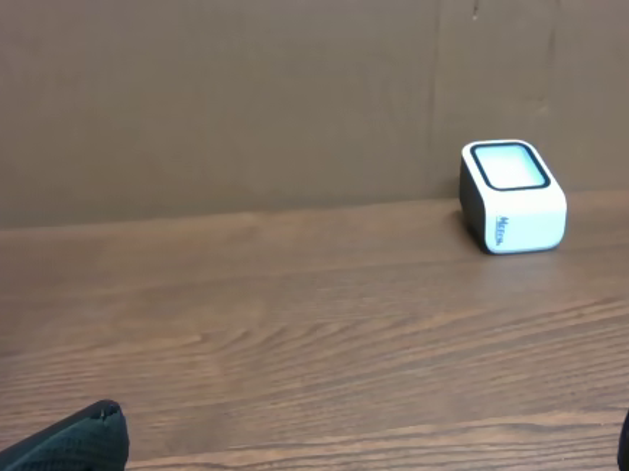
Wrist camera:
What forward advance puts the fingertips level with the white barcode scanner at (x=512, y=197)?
39.0 cm
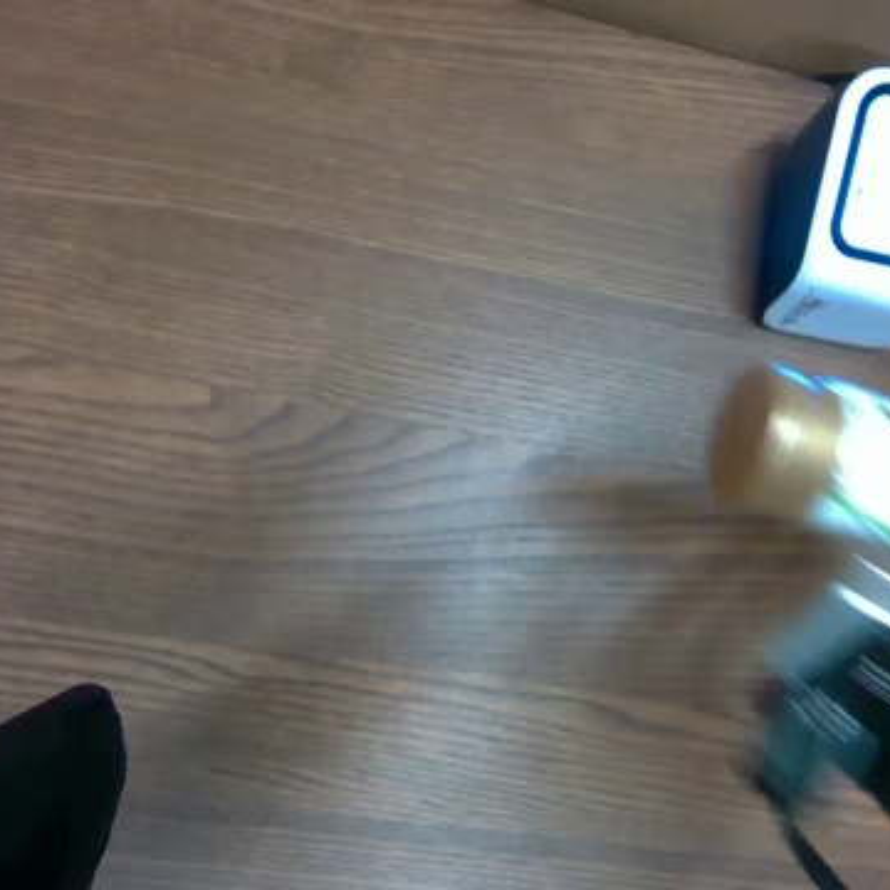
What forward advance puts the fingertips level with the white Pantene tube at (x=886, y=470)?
16.5 cm
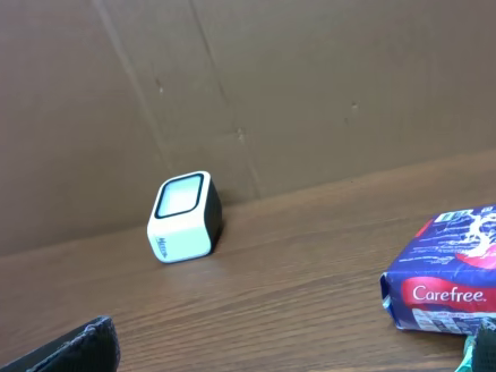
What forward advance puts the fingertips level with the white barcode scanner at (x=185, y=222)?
38.6 cm
